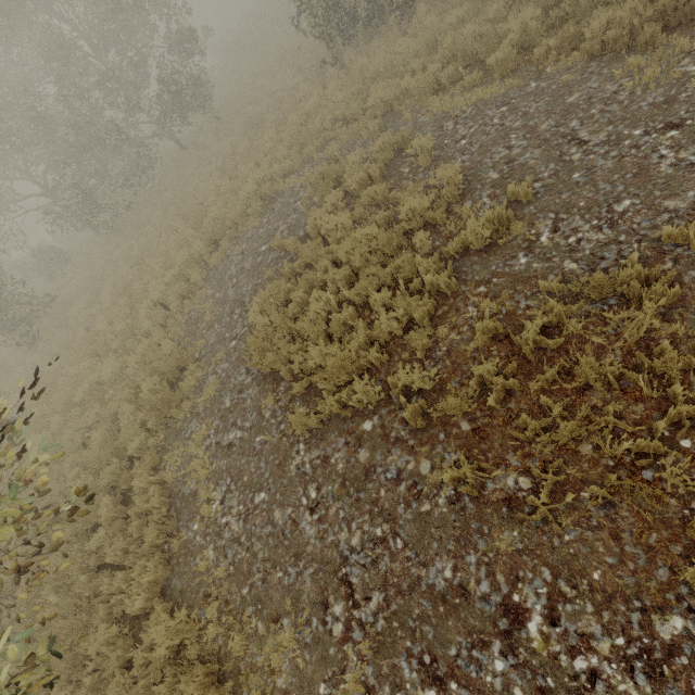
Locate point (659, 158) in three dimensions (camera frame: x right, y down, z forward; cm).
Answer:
(456, -276, 507)

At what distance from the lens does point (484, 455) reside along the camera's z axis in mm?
4258

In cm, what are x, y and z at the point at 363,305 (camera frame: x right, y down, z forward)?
(31, -82, 678)

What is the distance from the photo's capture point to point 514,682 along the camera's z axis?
3158 millimetres

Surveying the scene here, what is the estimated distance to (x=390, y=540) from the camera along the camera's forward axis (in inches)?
170

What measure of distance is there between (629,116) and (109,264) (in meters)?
19.6

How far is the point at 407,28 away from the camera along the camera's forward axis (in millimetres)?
12234

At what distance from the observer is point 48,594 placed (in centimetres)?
685

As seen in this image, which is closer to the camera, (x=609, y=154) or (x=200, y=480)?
(x=609, y=154)

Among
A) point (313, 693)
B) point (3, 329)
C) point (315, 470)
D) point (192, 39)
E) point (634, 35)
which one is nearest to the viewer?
point (313, 693)

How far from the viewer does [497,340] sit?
4938mm

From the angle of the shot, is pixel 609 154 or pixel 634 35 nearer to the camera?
pixel 609 154

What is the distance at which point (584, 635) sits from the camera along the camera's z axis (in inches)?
121

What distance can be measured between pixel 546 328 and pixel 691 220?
2164 mm

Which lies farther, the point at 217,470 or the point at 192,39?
the point at 192,39

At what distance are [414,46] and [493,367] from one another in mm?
11719

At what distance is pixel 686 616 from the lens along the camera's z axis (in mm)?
2842

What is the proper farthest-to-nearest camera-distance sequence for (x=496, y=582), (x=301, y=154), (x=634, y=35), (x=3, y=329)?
(x=3, y=329)
(x=301, y=154)
(x=634, y=35)
(x=496, y=582)

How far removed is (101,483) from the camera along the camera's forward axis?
7352 mm

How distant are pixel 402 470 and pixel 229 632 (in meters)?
3.13

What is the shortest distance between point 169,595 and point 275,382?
386cm

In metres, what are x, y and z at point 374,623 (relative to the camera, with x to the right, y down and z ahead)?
(0.30, 3.15, 3.96)
